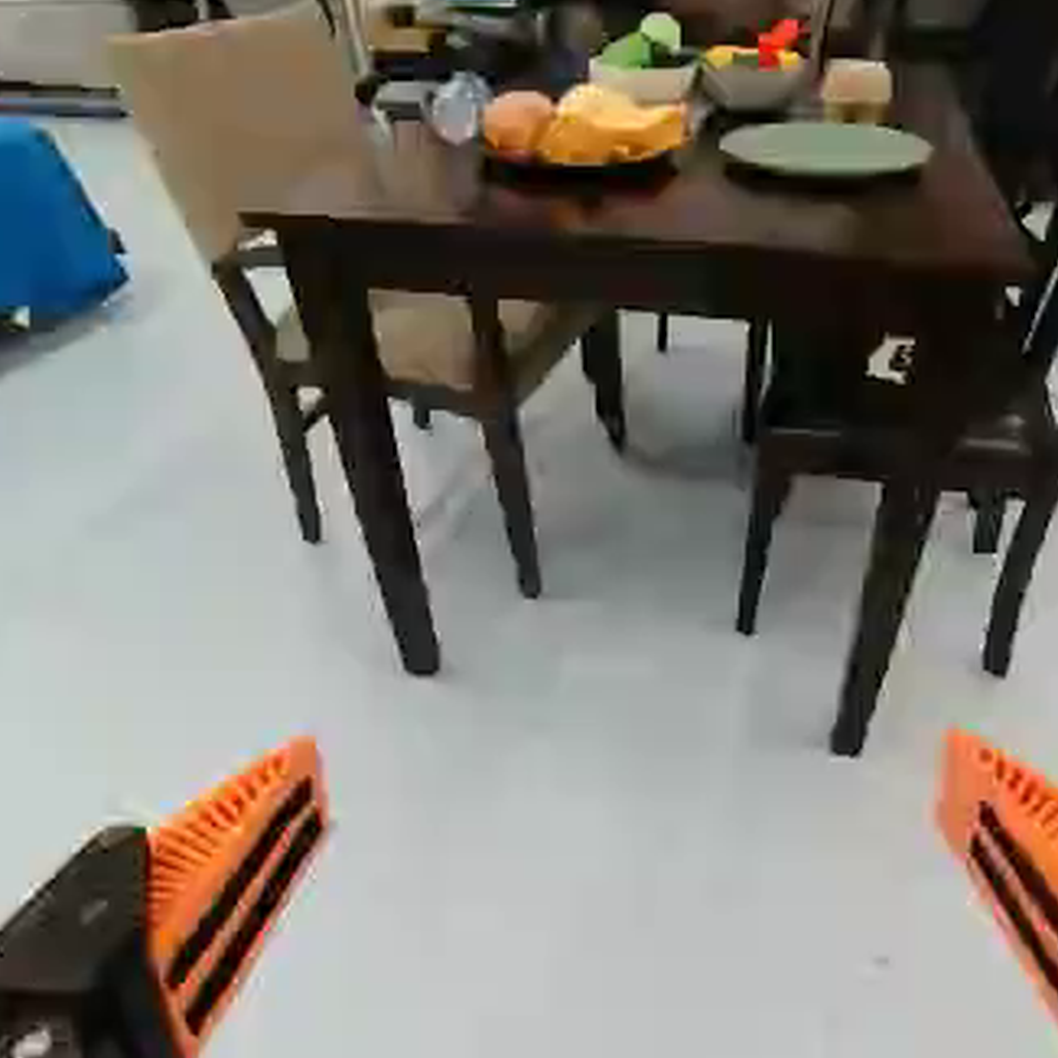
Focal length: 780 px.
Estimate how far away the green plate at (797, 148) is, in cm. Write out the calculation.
Physical size ~ 24.6 cm
Edge pixels: (720, 143), (928, 157)
Apparent size = sqrt((928 - 720)**2 + (157 - 143)**2) = 208 px
Depth = focal length * physical size / apparent size = 780 * 24.6 / 208 = 92.2 cm
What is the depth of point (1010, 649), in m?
1.185
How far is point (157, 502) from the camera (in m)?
1.600
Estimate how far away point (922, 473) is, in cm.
80.0
